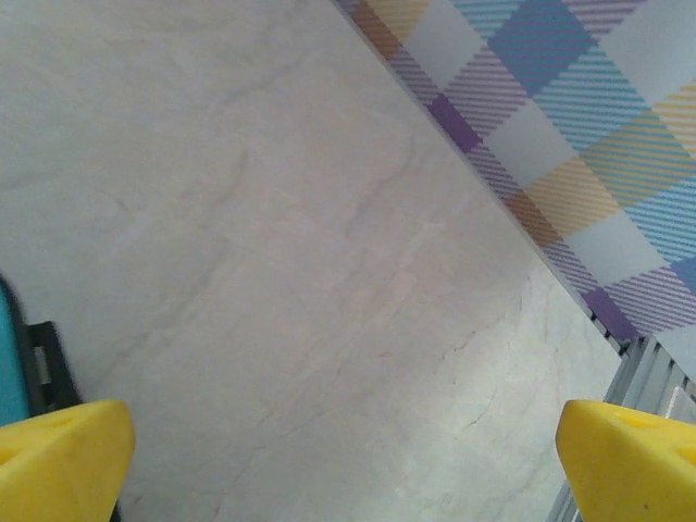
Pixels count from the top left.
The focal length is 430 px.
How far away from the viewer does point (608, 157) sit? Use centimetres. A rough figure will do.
About 49 centimetres
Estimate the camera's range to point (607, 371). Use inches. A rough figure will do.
About 20 inches
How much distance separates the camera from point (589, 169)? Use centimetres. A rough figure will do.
About 52 centimetres
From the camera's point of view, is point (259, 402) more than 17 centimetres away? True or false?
True
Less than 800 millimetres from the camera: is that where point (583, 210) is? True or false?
True
